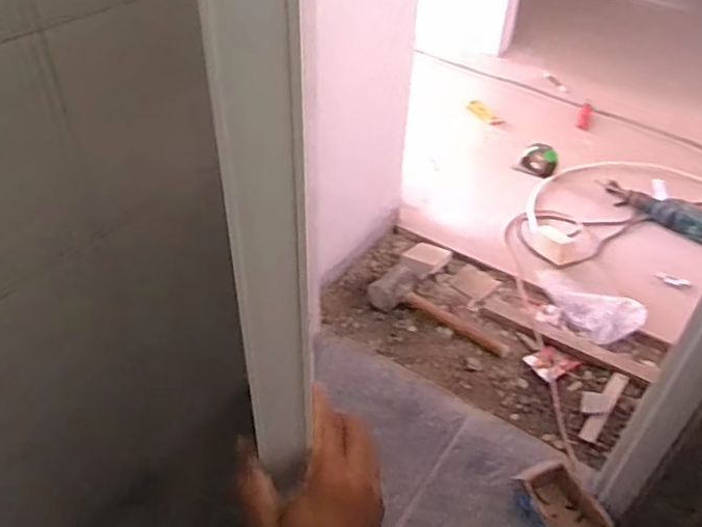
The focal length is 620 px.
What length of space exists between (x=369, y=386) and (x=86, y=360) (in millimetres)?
543

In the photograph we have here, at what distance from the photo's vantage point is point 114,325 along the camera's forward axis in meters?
0.860

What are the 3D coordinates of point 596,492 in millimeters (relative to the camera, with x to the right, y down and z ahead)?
(394, 367, 980)

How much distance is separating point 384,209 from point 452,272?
214 millimetres

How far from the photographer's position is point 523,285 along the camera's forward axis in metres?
1.390

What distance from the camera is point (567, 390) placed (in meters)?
1.201

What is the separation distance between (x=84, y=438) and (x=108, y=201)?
0.345m

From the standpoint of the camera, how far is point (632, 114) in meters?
2.206

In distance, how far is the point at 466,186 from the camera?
5.443 feet

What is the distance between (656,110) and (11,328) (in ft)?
7.293

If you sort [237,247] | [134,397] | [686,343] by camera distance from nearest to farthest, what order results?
[237,247] → [686,343] → [134,397]

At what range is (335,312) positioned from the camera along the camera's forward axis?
1.332m

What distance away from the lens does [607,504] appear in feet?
3.137

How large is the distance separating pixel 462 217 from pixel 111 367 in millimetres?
960

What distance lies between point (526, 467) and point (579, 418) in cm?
18.5

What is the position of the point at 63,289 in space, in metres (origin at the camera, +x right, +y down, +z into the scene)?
(-0.359, 0.033, 0.776)

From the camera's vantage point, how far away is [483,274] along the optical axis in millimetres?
1409

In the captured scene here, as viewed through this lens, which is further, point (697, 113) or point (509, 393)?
point (697, 113)

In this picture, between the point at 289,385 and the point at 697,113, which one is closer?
the point at 289,385

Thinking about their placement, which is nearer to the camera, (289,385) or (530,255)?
(289,385)

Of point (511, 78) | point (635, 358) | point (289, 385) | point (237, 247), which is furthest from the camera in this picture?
point (511, 78)

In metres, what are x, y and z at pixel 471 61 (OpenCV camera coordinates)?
(0.405, -0.677, 2.099)

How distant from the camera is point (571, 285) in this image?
1.420 metres
